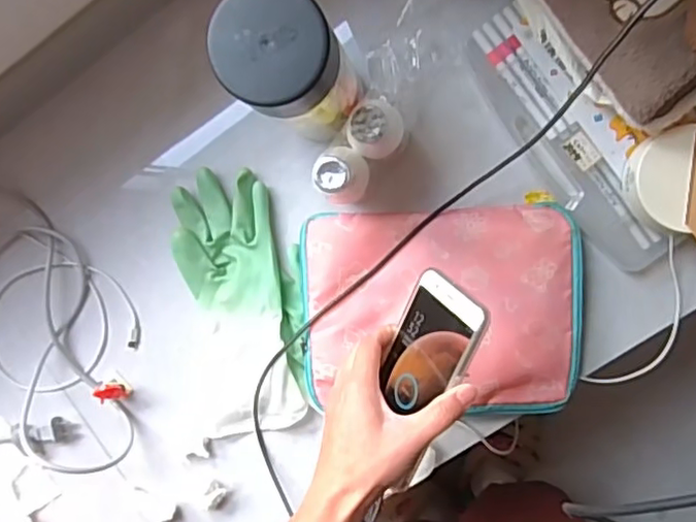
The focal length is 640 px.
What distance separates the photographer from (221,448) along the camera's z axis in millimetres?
719

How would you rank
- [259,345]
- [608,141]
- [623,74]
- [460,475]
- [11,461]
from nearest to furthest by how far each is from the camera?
[623,74] < [608,141] < [259,345] < [11,461] < [460,475]

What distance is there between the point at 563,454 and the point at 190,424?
2.577 ft

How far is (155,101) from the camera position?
685mm

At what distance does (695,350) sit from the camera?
3.634ft

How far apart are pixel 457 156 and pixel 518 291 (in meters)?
0.151

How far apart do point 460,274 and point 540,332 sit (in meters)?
0.098

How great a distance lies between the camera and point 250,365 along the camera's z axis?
680 mm

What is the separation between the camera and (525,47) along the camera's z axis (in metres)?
0.611

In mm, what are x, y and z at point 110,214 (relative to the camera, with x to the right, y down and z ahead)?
(-256, -51, 693)

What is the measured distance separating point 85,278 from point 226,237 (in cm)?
17.1

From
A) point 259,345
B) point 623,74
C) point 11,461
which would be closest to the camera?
point 623,74

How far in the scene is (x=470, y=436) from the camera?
674 millimetres

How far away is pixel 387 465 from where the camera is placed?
0.418 metres

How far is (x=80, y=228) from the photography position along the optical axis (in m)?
0.702

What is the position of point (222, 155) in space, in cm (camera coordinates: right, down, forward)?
(-13.0, -10.9, 66.2)

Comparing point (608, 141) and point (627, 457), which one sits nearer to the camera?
point (608, 141)

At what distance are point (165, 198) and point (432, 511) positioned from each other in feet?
2.272

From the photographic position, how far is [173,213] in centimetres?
67.6

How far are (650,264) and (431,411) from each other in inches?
13.03

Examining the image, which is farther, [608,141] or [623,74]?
[608,141]

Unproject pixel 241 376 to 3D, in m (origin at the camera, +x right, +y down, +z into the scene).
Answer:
(-0.114, 0.123, 0.685)

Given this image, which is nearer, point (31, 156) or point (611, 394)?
point (31, 156)
